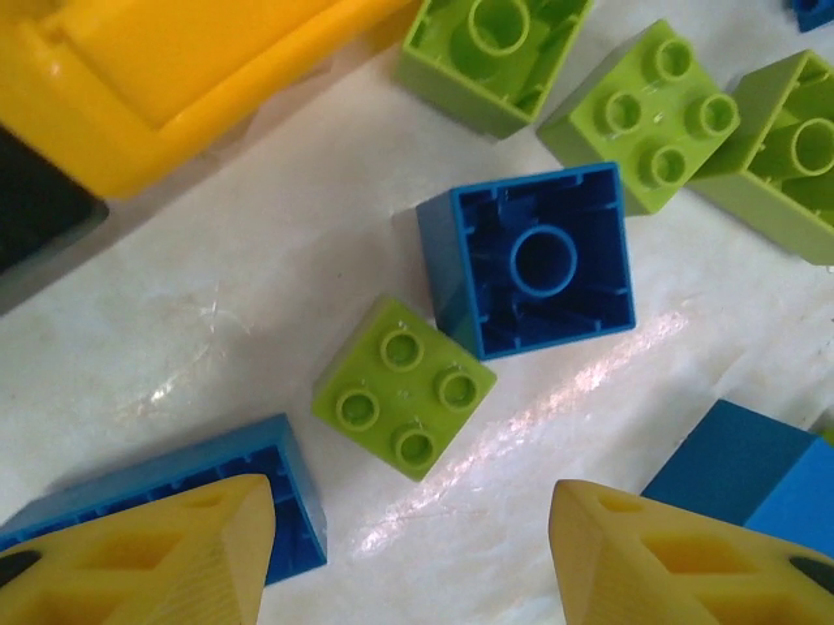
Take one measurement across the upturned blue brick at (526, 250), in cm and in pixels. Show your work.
Real size ≈ 3.2 cm
Edges: (515, 178), (542, 348)
Size in the image = √((542 − 515)² + (348 − 178)²) = 172 px
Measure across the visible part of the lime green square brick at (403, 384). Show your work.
Real size ≈ 3.1 cm
Edges: (359, 443), (442, 333)
Size in the image = √((442 − 359)² + (443 − 333)²) = 138 px
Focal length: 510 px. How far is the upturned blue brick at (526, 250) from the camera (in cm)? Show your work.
Distance = focal length × real size ÷ size in the image = 510 × 3.2 ÷ 172 = 9.5 cm
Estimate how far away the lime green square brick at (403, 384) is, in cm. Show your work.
Distance = focal length × real size ÷ size in the image = 510 × 3.1 ÷ 138 = 11.5 cm
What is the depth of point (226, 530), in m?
0.072
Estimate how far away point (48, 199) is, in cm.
8.5
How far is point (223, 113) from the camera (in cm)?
9.0
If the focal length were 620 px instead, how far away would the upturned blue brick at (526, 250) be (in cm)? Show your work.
Distance = focal length × real size ÷ size in the image = 620 × 3.2 ÷ 172 = 11.5 cm
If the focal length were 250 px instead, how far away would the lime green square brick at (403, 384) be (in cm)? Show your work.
Distance = focal length × real size ÷ size in the image = 250 × 3.1 ÷ 138 = 5.6 cm
